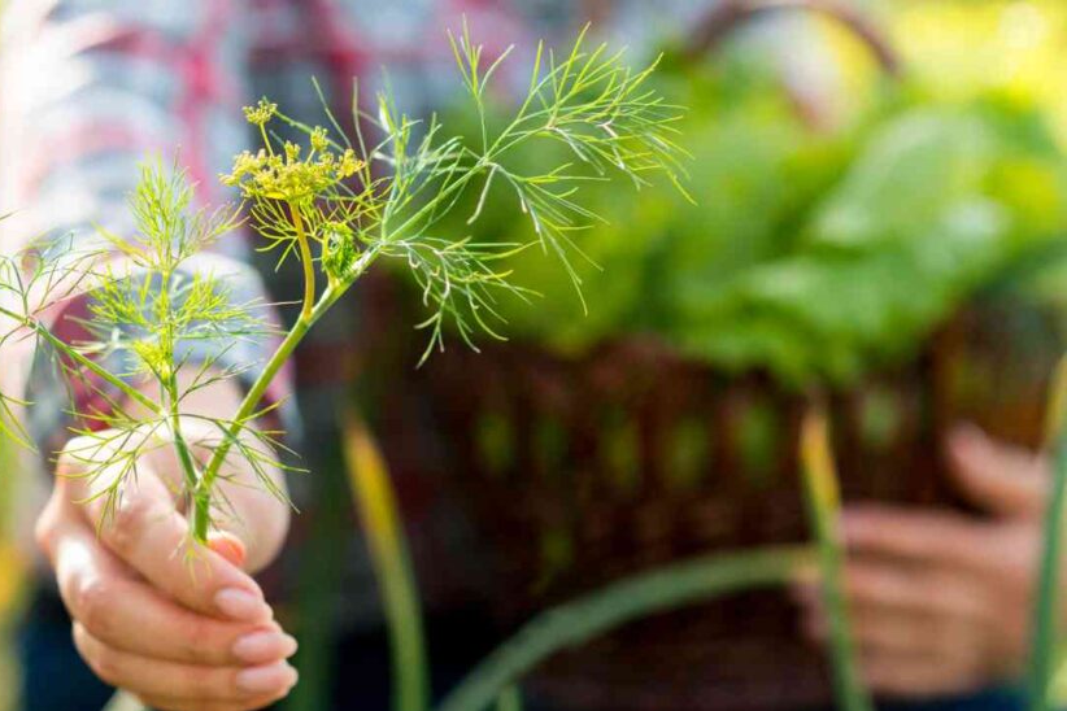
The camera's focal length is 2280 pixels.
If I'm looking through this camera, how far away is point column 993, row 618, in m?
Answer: 1.6
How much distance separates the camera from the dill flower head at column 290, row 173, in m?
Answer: 0.6
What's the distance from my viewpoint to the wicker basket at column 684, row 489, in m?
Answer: 1.3
